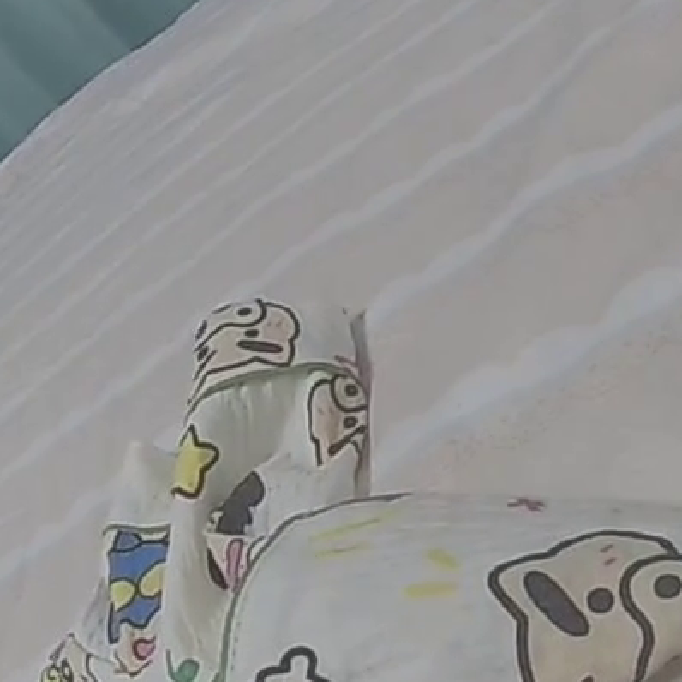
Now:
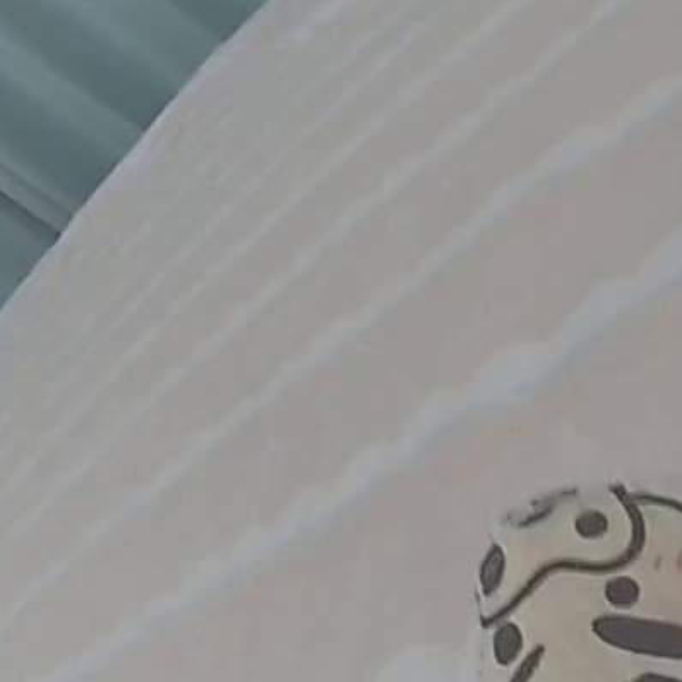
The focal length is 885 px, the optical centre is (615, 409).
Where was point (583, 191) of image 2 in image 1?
[286, 204]
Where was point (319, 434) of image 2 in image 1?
[120, 350]
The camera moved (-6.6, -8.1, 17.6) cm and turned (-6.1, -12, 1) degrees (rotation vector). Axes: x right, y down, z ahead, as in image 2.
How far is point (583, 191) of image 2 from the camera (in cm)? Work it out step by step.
Same point in image 1: (286, 204)
Lens distortion: too large to triangulate
Depth by eye: about 25.2 cm
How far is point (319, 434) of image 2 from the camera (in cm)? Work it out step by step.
Same point in image 1: (120, 350)
Lens distortion: too large to triangulate
Depth by eye: about 27.8 cm
